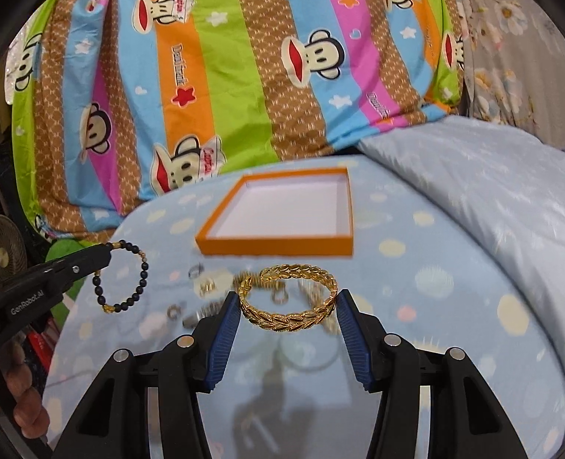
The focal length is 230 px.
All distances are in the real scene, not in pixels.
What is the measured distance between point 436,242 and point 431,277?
63mm

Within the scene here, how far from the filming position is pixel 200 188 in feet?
1.68

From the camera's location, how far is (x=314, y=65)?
0.54m

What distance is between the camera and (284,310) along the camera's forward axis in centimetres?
21.8

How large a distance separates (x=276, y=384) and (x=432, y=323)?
0.500 ft

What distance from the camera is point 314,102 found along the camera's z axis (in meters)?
0.55

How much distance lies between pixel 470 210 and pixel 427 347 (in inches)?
7.93

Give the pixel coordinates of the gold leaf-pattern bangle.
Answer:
(288, 301)

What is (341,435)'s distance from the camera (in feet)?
0.37

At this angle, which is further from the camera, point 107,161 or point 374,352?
point 107,161

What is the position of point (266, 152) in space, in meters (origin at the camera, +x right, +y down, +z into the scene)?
(-0.039, -0.188, 0.540)

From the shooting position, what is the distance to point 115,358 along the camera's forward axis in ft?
0.18

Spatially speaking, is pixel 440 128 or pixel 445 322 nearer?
pixel 445 322

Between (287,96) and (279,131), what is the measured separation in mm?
115

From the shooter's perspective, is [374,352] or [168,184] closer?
[374,352]

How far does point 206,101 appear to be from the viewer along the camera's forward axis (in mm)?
527

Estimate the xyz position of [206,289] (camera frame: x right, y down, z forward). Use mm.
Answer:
(-92, 72, 260)

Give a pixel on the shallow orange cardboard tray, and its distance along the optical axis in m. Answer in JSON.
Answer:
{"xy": [277, 247], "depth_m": 0.273}

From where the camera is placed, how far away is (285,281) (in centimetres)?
24.8
